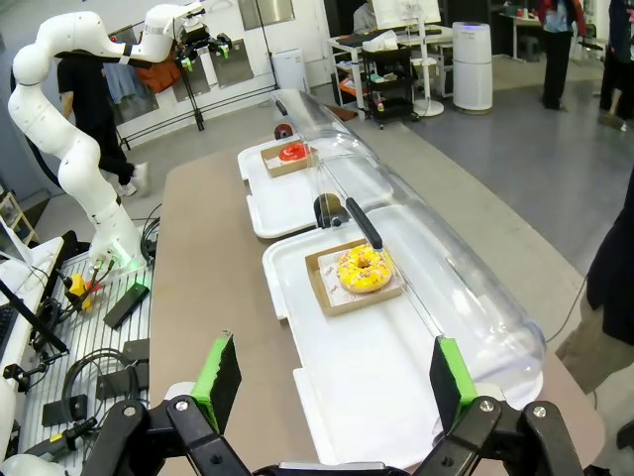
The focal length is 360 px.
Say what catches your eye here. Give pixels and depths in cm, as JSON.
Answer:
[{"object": "yellow donut", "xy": [364, 269], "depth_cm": 58.0}]

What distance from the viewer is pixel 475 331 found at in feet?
1.04

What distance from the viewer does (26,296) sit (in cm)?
91.3

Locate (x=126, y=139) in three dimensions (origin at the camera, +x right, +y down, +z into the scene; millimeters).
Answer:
(-2361, -1310, 3854)

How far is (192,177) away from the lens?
1.04m

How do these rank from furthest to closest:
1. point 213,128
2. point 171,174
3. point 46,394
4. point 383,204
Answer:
point 213,128
point 171,174
point 46,394
point 383,204

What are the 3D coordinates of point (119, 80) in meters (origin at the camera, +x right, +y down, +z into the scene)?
(-2.231, -1.850, 3.300)

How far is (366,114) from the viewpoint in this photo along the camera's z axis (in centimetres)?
330.1

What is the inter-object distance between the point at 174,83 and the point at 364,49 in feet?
7.50

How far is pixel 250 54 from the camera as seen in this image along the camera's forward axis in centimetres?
371.6

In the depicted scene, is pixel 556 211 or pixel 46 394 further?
pixel 556 211

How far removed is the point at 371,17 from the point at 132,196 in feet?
8.84

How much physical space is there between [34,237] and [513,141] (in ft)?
15.10

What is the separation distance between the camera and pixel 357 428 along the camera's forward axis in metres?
0.41

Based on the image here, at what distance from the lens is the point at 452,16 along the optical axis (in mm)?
2997

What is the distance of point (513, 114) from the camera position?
2.99 metres

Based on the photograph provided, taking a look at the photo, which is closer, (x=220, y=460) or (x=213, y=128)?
(x=220, y=460)

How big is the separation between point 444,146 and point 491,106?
108.6 centimetres
